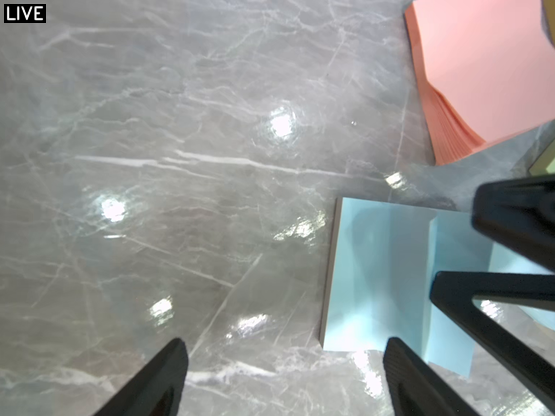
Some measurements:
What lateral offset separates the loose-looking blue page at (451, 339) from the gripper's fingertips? 0.084 meters right
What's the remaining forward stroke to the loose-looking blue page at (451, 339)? 0.021 meters
